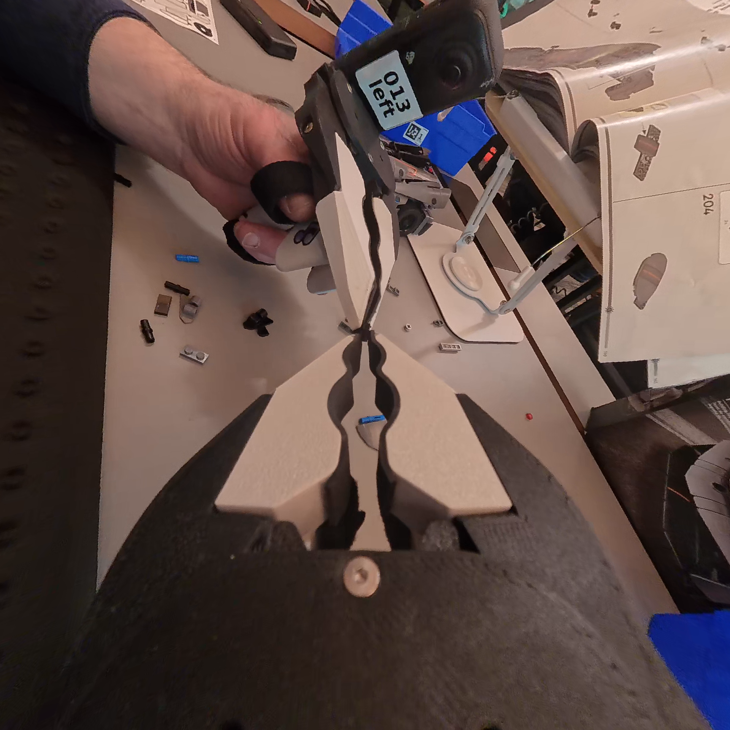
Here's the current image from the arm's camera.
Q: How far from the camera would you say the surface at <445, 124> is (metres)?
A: The depth is 0.56 m.
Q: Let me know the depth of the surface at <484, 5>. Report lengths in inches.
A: I'd say 6 in.
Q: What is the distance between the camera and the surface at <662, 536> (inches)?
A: Estimated at 14 in.
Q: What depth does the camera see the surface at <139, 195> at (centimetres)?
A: Close to 25 cm.
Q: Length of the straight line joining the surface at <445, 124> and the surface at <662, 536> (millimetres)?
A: They're about 701 mm apart.
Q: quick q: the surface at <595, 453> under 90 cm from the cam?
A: yes
